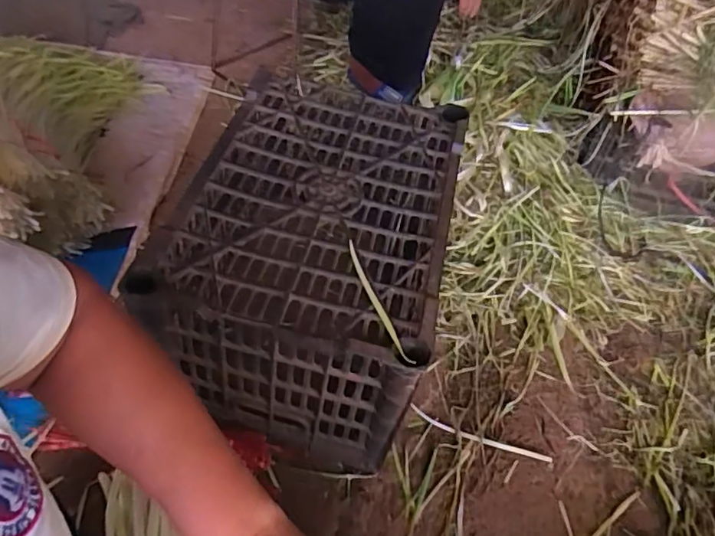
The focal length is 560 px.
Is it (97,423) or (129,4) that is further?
(129,4)

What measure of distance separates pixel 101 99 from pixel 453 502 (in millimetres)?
986

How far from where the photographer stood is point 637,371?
91.4cm

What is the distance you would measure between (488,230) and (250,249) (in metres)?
0.504

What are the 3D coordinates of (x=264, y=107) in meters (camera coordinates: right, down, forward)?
(-0.135, -0.234, 0.813)

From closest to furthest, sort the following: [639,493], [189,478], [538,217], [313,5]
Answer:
[189,478] → [639,493] → [538,217] → [313,5]

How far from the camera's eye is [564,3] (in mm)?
1181

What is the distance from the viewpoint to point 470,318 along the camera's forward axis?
94.6 cm

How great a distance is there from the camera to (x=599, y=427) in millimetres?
844

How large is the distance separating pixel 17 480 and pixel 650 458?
83.8cm

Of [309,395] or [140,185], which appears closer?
[309,395]

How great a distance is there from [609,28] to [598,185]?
282mm

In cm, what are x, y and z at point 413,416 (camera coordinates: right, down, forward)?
(8.4, 22.3, 83.7)

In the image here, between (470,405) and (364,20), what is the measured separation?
68.2 cm

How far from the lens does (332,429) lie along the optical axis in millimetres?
727

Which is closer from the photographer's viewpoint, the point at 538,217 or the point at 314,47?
the point at 538,217

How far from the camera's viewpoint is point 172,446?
34.3cm

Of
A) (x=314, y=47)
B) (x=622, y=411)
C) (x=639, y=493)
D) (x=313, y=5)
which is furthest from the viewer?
(x=313, y=5)

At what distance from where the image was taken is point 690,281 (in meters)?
1.034

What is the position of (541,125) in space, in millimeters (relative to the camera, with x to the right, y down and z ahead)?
(345, -267, 1046)

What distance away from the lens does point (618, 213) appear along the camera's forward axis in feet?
3.528

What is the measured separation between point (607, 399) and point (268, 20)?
1.205m

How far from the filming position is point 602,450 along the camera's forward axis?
2.699 feet
